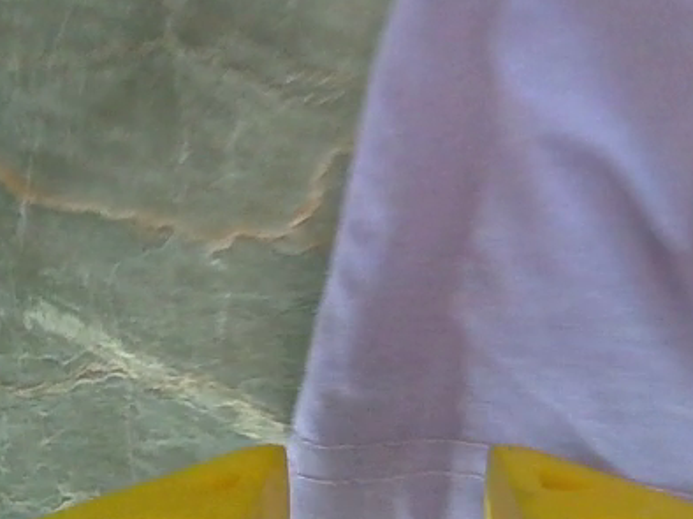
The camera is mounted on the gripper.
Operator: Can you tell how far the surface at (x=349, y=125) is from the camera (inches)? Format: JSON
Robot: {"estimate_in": 5.5}
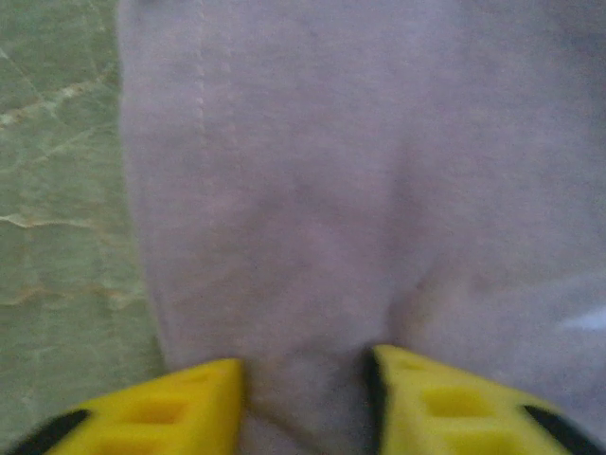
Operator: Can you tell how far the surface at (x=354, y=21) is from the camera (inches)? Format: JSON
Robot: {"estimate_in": 4.0}
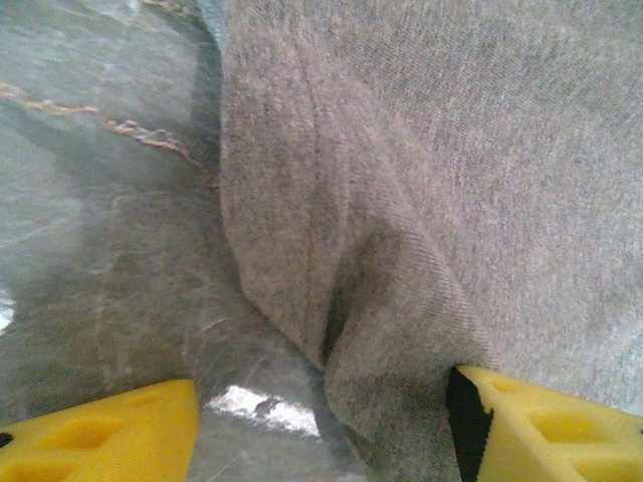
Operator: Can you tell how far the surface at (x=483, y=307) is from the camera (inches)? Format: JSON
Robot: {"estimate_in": 4.6}
